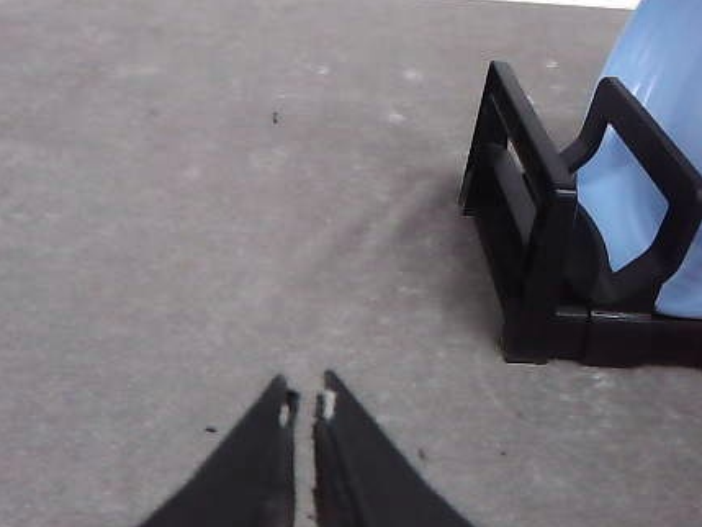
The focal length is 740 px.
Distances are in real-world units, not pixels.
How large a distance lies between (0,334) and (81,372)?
0.041 metres

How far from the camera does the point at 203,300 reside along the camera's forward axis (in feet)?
1.042

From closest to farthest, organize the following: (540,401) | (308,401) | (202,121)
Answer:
(308,401)
(540,401)
(202,121)

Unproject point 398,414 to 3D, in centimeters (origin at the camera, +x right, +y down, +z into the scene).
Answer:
(1.7, 5.5, 27.6)

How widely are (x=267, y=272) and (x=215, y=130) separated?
0.481 ft

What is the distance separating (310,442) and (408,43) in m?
0.533

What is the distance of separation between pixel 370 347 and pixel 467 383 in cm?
4.0

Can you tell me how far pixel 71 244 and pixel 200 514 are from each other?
0.285 meters

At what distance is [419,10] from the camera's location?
26.45 inches

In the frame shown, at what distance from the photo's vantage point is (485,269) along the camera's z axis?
355mm

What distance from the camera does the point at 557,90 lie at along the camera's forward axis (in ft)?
1.770

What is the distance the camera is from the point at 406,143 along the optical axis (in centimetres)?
45.3

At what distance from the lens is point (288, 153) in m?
0.431

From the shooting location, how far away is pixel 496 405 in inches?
11.23

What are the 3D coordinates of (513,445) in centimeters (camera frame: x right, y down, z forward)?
(5.6, 6.4, 27.0)

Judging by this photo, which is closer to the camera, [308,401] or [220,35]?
[308,401]

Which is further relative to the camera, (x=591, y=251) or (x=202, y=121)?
(x=202, y=121)

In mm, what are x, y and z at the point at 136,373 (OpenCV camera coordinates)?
(-81, 42, 279)

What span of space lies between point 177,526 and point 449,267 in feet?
0.927

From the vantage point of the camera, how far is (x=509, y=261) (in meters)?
0.320

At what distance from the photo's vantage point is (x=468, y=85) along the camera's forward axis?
1.757ft

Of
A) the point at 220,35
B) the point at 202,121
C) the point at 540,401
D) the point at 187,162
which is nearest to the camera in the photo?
the point at 540,401
